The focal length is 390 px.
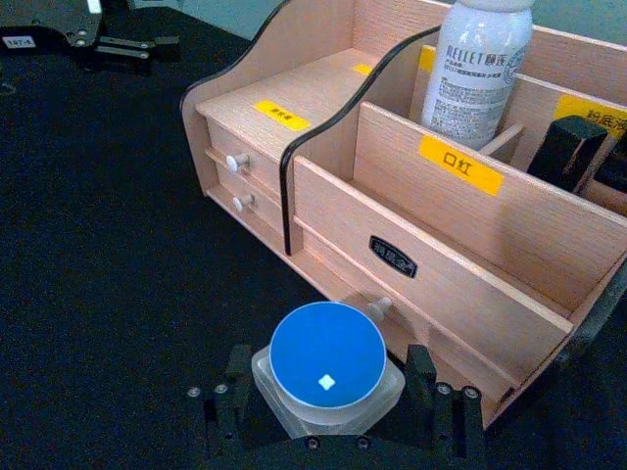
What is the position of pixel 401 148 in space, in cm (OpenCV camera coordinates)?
(5.5, -5.3, 23.4)

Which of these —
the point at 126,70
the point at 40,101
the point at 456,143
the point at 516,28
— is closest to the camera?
the point at 516,28

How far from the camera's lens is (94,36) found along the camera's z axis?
0.278m

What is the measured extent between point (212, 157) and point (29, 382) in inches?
7.50

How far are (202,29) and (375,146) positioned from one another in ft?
1.779

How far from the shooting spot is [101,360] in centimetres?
23.5

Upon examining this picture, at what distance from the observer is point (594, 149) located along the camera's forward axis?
18.8 cm

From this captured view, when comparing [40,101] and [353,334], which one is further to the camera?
[40,101]

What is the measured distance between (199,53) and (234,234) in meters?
0.397

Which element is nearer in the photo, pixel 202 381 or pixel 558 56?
pixel 202 381

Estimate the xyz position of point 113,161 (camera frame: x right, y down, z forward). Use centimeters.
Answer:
(-19.5, -7.3, 37.9)

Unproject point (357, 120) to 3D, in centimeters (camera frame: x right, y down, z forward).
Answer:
(3.0, -7.4, 24.9)

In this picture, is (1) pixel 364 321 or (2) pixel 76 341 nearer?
(1) pixel 364 321

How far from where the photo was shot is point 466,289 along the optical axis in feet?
0.568

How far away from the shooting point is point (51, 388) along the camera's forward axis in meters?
0.223

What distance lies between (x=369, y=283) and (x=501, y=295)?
89 millimetres

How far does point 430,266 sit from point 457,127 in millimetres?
86

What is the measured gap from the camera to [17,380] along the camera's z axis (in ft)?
0.743

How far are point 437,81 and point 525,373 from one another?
0.154m

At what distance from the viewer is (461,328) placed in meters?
0.189

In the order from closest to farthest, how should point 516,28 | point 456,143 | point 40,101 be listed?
point 516,28 → point 456,143 → point 40,101

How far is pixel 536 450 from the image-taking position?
198 mm

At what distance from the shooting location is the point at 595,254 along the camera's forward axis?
0.178 m
